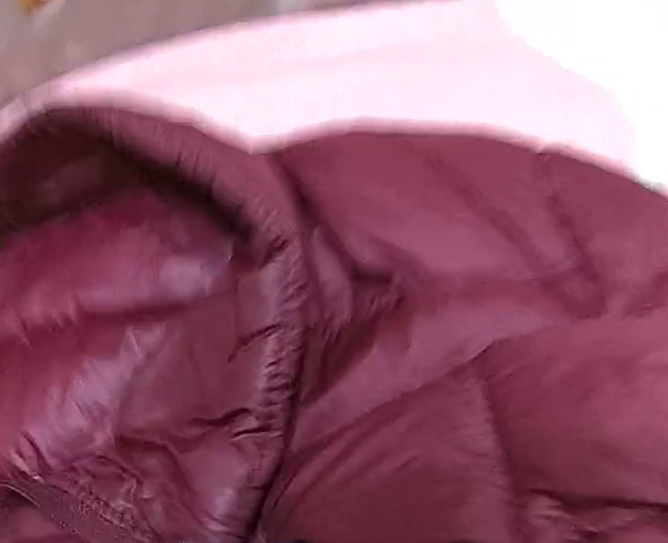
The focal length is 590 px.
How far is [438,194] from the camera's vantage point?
0.161 meters

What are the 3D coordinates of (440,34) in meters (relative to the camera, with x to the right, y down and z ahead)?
(0.059, -0.129, 0.300)

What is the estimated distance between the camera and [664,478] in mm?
95

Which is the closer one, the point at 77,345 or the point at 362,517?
the point at 362,517

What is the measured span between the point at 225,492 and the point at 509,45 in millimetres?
256

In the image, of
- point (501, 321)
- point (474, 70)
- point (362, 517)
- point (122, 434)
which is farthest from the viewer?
point (474, 70)

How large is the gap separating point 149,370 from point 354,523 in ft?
0.273

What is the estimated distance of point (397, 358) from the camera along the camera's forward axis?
0.136 m

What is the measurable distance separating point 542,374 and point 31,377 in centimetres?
15.3

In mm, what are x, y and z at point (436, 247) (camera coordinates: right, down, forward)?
(26, -7, 150)

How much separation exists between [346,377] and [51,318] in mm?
116

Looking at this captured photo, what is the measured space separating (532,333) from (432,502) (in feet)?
0.145

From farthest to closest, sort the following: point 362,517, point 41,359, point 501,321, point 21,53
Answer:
point 21,53 > point 41,359 > point 501,321 > point 362,517

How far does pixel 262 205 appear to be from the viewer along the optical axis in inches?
5.80

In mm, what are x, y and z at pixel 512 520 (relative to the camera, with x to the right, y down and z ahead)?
(34, 44, 100)

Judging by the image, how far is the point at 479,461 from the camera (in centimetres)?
11.0

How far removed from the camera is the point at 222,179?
149 mm

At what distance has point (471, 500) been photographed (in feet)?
0.343

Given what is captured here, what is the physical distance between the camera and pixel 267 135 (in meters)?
0.245

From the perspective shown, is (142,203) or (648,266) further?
(142,203)

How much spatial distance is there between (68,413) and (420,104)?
0.598ft

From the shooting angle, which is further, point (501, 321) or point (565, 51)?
point (565, 51)

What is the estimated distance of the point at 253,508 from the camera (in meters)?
0.126
